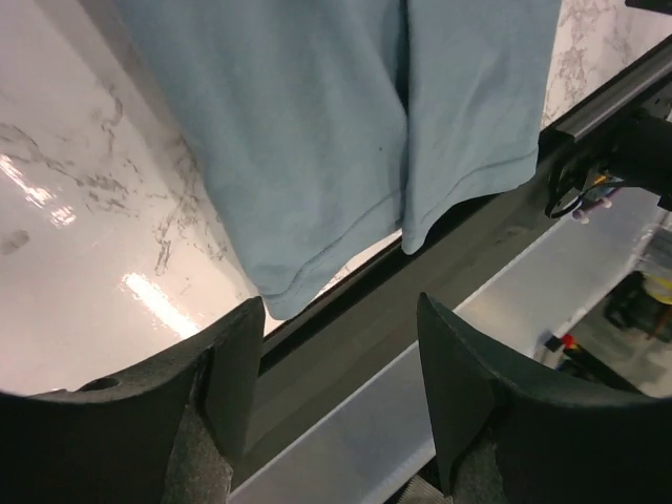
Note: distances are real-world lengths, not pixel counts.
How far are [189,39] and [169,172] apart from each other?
52 millimetres

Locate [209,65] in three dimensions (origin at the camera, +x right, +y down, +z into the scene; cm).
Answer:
(-4.6, -6.5, 14.2)

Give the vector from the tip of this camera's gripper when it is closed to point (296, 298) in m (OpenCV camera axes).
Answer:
(-0.024, 0.006, 0.079)

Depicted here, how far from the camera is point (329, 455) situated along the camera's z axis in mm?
432

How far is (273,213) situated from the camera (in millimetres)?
198

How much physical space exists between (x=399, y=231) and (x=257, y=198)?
0.128 metres

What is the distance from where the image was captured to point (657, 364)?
3647mm

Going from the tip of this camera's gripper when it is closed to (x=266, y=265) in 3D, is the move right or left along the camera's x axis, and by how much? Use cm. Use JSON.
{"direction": "left", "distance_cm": 3.6}

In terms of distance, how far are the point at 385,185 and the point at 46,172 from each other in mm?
160

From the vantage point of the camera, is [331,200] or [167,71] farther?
[331,200]

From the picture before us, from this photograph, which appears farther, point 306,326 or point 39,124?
point 306,326

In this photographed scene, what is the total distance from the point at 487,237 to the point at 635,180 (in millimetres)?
162

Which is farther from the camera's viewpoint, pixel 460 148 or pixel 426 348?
pixel 460 148

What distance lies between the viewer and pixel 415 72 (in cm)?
18.6

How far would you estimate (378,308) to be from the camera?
32.2 centimetres

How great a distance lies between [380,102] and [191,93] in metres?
0.087

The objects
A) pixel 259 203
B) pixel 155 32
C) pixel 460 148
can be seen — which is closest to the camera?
pixel 155 32

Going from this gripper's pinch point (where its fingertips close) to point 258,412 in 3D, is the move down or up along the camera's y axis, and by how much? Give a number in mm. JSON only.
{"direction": "down", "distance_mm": 98}

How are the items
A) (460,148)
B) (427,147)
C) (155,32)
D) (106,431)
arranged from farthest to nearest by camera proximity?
(460,148)
(427,147)
(155,32)
(106,431)

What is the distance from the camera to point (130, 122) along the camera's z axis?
5.74 inches

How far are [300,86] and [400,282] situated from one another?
18.3 cm

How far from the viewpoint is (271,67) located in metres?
0.164

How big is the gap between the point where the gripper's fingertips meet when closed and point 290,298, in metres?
0.081

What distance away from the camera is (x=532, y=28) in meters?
0.239

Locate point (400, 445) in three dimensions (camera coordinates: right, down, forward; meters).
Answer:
(0.081, 0.266, 0.566)

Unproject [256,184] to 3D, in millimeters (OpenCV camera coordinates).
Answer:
(-38, -30, 181)

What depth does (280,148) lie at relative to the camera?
186 mm
